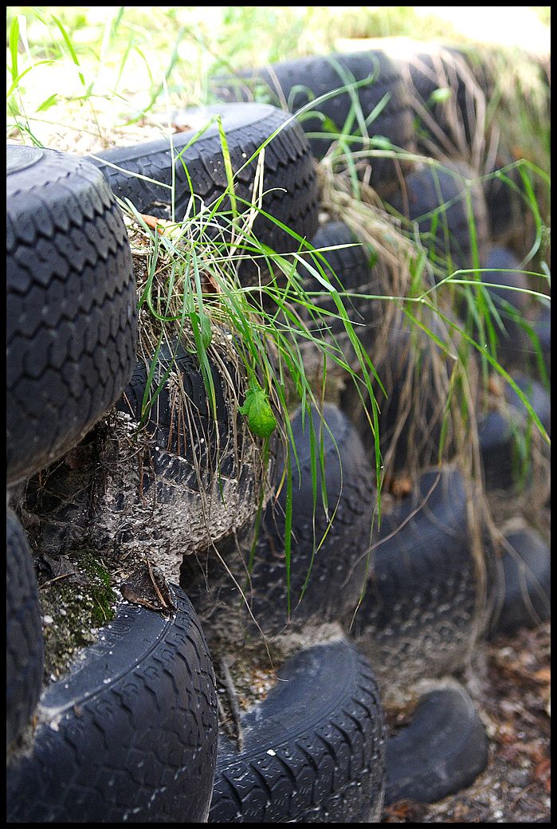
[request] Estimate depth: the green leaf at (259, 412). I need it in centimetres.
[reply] 105.2cm
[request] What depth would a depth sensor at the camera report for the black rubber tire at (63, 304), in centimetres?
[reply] 87.7cm
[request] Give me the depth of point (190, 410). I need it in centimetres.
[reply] 106.2cm
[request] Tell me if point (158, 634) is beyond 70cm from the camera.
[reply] Yes
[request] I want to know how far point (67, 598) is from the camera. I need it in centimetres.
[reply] 99.3cm
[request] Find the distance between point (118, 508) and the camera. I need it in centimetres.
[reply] 105.4cm
